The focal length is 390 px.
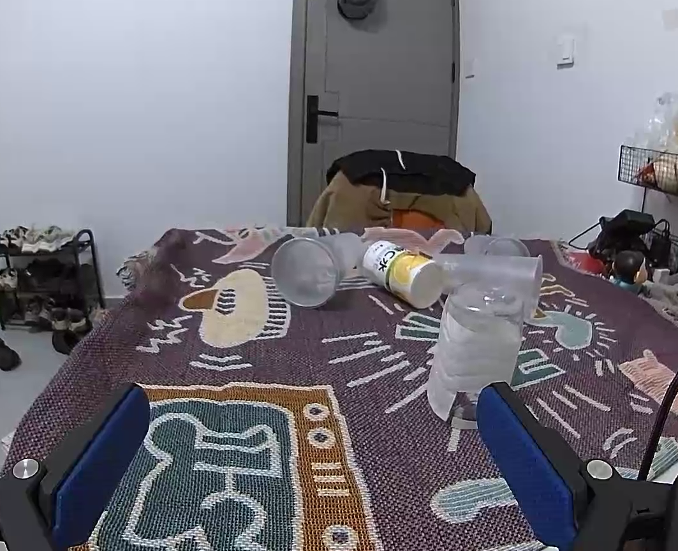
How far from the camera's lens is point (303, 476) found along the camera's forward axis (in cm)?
24.0

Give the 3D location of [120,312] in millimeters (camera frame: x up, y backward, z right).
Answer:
(-39, -356, -222)

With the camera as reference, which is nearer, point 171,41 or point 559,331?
point 559,331

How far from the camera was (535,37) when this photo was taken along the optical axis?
1.224 meters

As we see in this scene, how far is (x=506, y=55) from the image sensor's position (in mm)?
1441

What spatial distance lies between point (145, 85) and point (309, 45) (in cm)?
82.9

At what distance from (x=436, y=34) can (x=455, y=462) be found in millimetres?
2124

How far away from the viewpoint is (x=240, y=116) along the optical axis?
174.6 cm

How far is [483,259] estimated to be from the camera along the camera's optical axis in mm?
508

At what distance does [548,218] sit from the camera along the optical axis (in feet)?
4.377

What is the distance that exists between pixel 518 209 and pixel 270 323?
4.589 feet

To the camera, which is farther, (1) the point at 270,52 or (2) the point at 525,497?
(1) the point at 270,52

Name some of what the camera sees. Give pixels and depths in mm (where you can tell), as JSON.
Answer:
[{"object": "wire rack", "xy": [671, 184]}, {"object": "shoe rack", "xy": [43, 277], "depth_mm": 1589}, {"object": "clear plastic cup", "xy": [475, 351]}, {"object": "yellow-and-white bottle", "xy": [402, 274], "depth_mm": 498}]

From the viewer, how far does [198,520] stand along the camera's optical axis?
19.2 cm

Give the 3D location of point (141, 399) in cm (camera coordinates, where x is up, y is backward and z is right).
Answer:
(-3.5, -9.6, -5.4)

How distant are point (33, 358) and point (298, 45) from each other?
2003 mm

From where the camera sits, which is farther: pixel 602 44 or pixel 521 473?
pixel 602 44

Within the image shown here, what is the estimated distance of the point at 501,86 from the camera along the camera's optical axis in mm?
1520
